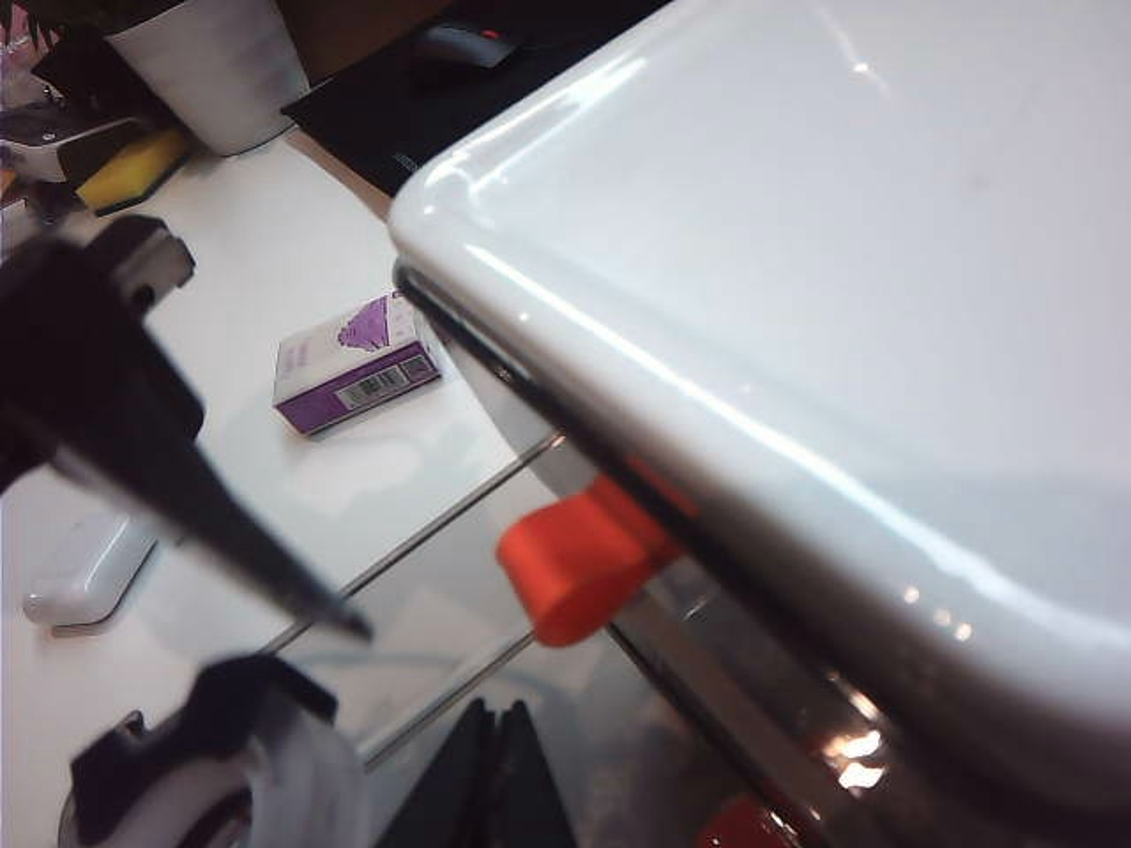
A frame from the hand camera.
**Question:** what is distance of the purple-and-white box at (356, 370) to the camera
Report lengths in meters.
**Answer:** In camera coordinates, the purple-and-white box at (356, 370) has a depth of 0.368 m.

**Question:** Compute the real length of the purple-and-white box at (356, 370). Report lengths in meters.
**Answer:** In the real world, the longest dimension of the purple-and-white box at (356, 370) is about 0.076 m.

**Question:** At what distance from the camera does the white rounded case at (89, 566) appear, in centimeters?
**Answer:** Along the camera's viewing axis, the white rounded case at (89, 566) is 34.7 cm out.

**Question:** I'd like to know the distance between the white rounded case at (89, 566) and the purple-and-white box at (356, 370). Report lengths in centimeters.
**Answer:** A string stretched from the white rounded case at (89, 566) to the purple-and-white box at (356, 370) would measure 14.0 cm.

